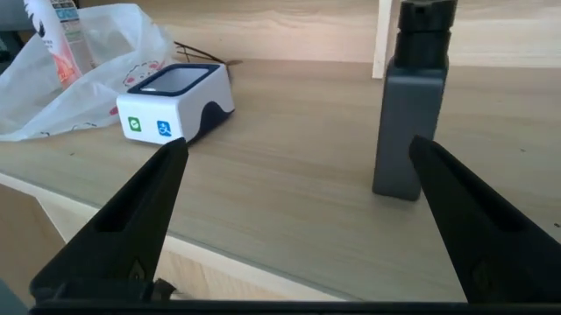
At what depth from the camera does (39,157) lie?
0.354m

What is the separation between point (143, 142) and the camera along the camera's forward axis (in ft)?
1.172

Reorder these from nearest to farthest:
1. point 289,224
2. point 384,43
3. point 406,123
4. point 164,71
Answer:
point 406,123 < point 289,224 < point 164,71 < point 384,43

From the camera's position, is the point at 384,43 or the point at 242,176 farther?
the point at 384,43

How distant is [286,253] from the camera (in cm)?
20.1

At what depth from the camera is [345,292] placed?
173 millimetres

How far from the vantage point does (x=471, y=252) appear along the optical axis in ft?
0.268

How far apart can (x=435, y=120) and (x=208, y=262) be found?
0.186m

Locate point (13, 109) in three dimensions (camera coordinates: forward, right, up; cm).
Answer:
(46.2, -42.5, 7.8)

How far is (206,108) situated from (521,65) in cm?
49.5

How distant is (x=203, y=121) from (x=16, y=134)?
0.246 m

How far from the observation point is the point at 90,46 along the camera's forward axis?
530mm

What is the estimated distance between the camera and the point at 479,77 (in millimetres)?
440

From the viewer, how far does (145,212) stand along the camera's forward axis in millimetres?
82

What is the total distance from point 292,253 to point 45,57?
0.596 meters

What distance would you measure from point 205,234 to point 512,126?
336 mm

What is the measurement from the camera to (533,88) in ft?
1.267

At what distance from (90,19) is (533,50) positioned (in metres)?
0.751

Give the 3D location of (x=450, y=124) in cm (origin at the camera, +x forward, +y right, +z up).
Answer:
(33.0, 19.7, 3.9)

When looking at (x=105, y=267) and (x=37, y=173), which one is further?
(x=37, y=173)

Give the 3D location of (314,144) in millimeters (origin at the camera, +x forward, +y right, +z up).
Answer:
(320, 39, 15)

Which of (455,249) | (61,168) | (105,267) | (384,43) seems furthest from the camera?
(384,43)

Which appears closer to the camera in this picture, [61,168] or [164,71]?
[61,168]
